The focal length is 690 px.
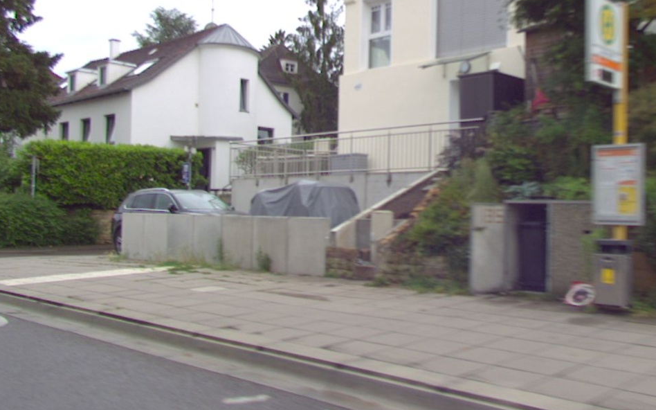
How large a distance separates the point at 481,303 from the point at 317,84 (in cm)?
3967

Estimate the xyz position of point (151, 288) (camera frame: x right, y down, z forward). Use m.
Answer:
(-2.74, 1.27, 11.15)

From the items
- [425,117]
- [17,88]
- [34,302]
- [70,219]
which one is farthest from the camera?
[17,88]

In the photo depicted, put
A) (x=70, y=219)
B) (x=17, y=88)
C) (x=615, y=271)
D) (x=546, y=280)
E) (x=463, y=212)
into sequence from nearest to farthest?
(x=615, y=271) → (x=546, y=280) → (x=463, y=212) → (x=70, y=219) → (x=17, y=88)

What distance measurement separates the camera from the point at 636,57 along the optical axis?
1033 cm

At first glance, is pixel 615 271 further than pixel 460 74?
No

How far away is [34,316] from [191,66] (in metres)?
26.4

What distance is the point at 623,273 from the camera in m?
7.12

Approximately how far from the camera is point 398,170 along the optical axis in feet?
56.0

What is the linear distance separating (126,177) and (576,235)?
67.4 ft

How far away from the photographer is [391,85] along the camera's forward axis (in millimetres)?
17311

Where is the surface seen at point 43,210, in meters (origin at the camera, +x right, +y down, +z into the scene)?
(-9.68, 0.19, 24.63)

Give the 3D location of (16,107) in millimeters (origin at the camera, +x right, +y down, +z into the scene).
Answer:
(-12388, -3806, 28797)

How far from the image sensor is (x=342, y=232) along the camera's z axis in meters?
11.9

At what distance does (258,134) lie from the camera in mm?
37405

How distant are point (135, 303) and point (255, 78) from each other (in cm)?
2664

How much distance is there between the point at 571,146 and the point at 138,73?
30.2 m

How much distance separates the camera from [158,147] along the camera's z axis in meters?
33.1

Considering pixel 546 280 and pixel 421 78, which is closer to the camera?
pixel 546 280

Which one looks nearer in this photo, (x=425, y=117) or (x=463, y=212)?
(x=463, y=212)

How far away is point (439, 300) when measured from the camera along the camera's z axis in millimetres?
9034

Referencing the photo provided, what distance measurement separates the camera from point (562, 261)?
8392 mm

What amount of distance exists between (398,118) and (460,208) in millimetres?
6847
